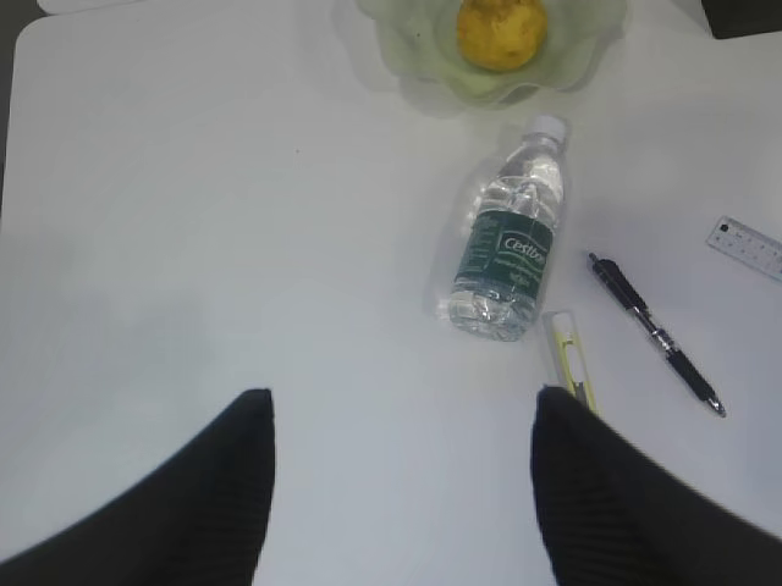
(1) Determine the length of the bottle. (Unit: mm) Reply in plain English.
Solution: Around 177 mm long.
